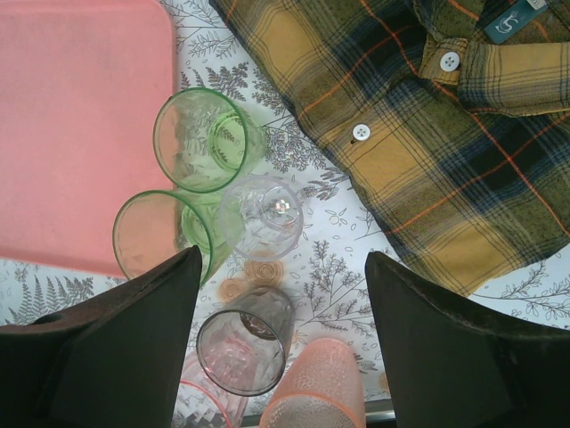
Question: How distant is the tray at (87, 69) from the gripper fingertips? Measure in inches.
Answer: roughly 12.4 inches

Question: For the next grasp on the plaid cloth at (460, 173), shift left or shift right?
Answer: right

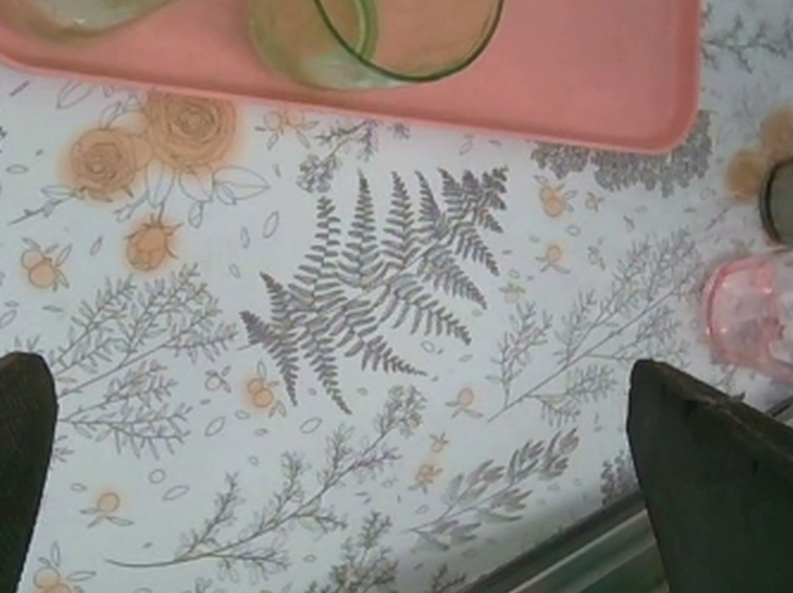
Question: How distant is the tray at (589, 65) from the gripper fingertips? Measure in inches.
Answer: roughly 15.1 inches

